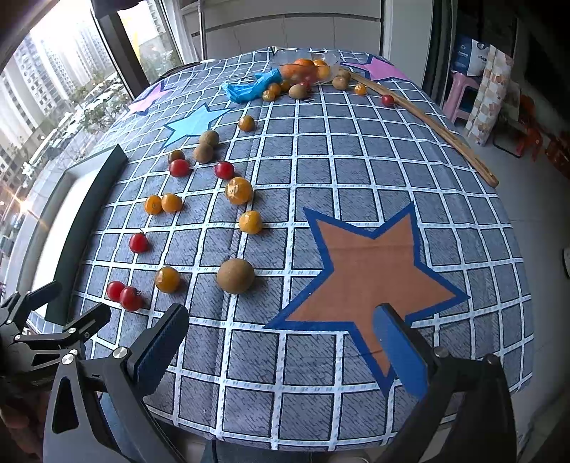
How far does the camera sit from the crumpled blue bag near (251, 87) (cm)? Along the camera's viewing axis, the crumpled blue bag near (251, 87) is 27.9 centimetres out.
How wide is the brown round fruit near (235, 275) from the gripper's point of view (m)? The brown round fruit near (235, 275) is roughly 0.026 metres across.
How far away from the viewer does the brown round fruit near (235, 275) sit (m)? The distance between the lens and the brown round fruit near (235, 275) is 0.149 metres.
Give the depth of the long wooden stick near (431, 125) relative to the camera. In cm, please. Looking through the camera, the long wooden stick near (431, 125) is about 22.6 centimetres away.
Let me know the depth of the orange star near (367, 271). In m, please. The estimated depth of the orange star near (367, 271) from the camera is 0.156 metres.
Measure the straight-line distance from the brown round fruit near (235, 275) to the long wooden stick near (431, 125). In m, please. The estimated distance from the long wooden stick near (431, 125) to the brown round fruit near (235, 275) is 0.326 metres.
